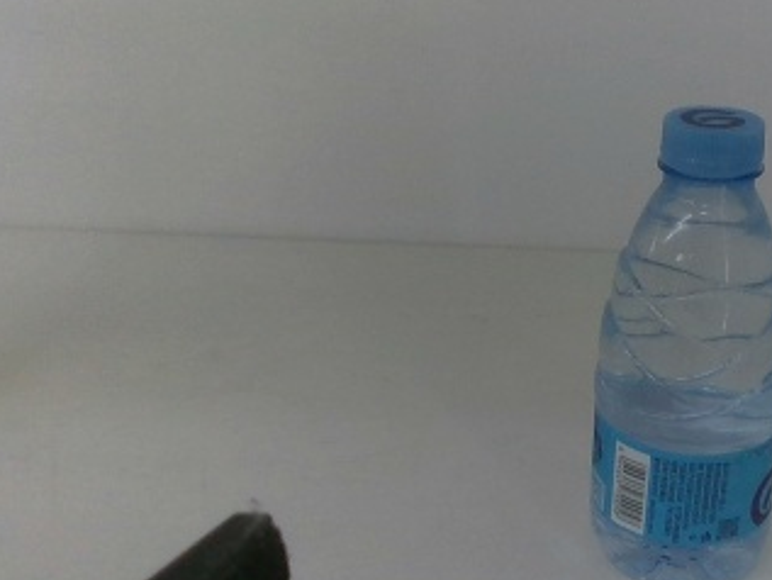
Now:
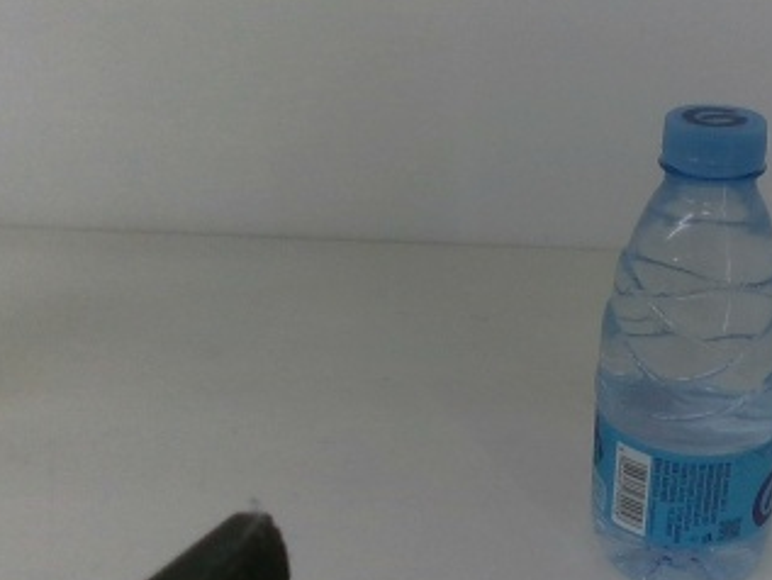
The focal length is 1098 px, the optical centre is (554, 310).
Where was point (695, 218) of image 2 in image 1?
[693, 218]
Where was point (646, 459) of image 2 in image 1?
[645, 459]
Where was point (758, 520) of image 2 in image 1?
[757, 519]
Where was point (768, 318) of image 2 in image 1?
[766, 318]
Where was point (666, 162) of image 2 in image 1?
[664, 163]
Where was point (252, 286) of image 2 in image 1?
[251, 287]
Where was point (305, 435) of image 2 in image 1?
[305, 435]
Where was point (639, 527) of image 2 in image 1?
[638, 526]
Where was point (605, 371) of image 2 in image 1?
[604, 371]
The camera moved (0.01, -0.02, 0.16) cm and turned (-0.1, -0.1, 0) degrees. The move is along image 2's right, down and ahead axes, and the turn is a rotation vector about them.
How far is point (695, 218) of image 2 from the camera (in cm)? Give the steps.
Same point in image 1: (693, 218)
Lens distortion: small
Corrected for the turn = (693, 218) rotated by (0.1, 0.1, 0) degrees = (695, 216)
Disparity in y = 216 - 218 = -2 px, too small to triangulate
Estimated depth ≈ 33.9 cm
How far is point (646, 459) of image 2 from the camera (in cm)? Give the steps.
Same point in image 1: (645, 459)
Lens distortion: small
Corrected for the turn = (645, 459) rotated by (0.1, 0.1, 0) degrees = (647, 457)
Disparity in y = 457 - 459 = -2 px, too small to triangulate
Estimated depth ≈ 35.9 cm
